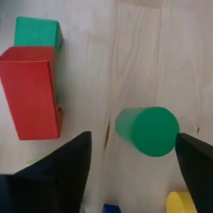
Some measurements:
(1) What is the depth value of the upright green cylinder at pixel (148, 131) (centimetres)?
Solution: Approx. 11.1 cm.
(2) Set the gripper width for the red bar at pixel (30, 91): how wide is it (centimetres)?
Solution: Approx. 2.9 cm.
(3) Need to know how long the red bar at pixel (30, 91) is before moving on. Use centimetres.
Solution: Approx. 6.3 cm.
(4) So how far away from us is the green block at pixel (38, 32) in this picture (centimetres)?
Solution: Approx. 13.5 cm.
